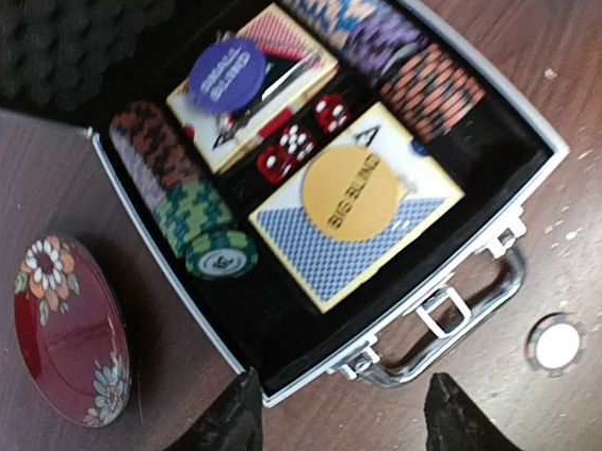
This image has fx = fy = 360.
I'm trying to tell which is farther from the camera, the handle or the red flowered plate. red flowered plate
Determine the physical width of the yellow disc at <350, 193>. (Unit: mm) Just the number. 47
